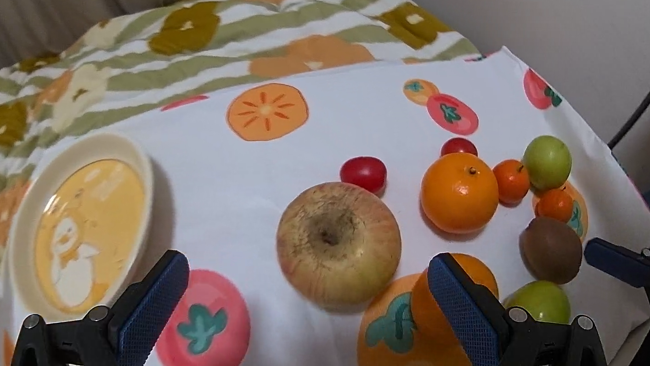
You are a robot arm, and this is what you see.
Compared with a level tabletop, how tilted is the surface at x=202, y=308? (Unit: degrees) 0
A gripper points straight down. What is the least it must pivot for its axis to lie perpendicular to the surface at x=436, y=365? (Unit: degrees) 1
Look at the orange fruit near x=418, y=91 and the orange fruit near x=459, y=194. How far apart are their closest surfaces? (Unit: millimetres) 112
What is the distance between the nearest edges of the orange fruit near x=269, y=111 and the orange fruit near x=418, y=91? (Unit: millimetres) 110
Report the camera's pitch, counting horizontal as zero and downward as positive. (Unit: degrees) 57
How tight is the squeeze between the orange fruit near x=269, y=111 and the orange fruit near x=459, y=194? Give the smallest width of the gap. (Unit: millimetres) 127
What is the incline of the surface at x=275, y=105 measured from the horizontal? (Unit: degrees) 1
